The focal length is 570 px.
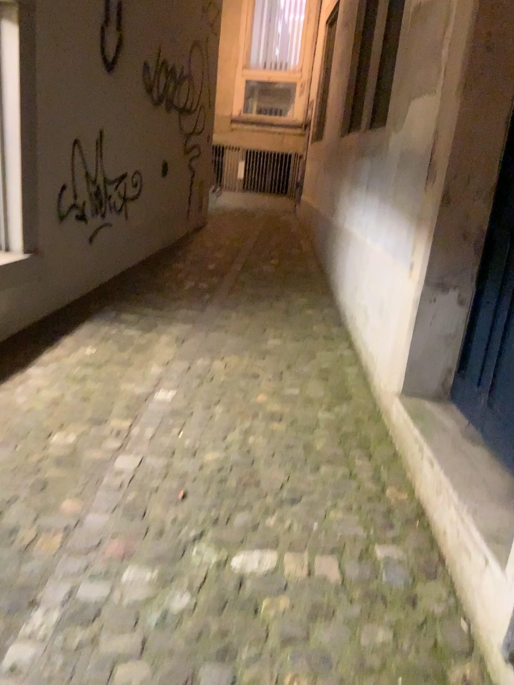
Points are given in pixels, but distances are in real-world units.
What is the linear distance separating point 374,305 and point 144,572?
173cm

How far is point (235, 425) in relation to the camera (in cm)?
239

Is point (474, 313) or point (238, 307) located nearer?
point (474, 313)

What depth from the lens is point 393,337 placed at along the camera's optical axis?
247cm

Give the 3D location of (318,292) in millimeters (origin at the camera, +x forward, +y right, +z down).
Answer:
(4312, 476, -330)

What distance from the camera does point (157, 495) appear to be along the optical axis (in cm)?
192

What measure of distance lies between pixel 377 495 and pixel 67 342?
1.79 meters

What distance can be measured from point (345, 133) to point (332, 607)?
3.81m

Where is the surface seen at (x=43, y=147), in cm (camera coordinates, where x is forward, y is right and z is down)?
(294, -111, -98)

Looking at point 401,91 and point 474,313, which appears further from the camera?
point 401,91

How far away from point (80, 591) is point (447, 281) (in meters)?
1.66

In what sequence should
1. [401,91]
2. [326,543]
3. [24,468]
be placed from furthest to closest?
[401,91], [24,468], [326,543]

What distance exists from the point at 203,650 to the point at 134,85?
144 inches

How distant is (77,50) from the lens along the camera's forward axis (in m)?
3.10

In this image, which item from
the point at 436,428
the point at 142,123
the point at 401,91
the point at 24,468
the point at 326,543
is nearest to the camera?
the point at 326,543

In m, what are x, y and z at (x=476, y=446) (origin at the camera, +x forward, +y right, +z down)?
(2.00, 0.78, 0.39)

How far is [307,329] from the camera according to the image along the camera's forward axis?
355cm

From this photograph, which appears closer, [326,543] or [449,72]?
[326,543]

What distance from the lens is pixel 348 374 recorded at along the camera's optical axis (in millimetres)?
2965

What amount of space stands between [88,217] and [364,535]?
261 centimetres

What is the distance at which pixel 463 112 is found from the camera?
2062 millimetres

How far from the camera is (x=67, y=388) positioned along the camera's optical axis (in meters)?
2.53

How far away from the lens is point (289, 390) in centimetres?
273
